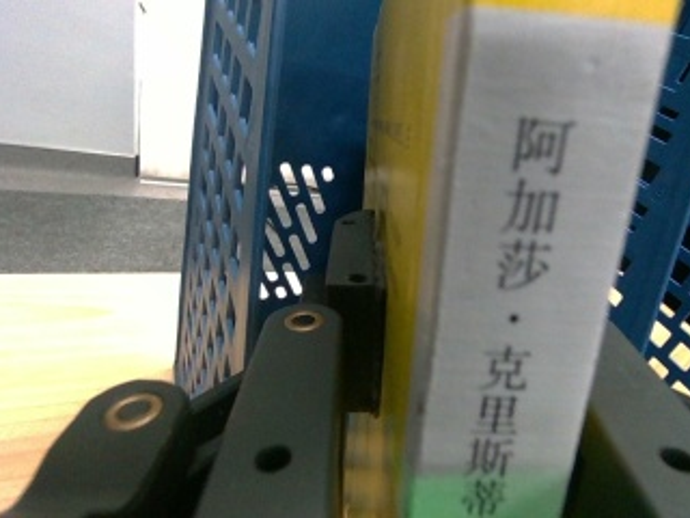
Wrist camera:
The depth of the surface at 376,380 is 8.6 cm.
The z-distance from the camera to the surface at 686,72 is 17.3 cm.
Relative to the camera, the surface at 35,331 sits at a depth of 28.3 cm.
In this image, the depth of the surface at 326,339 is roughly 7.3 cm.
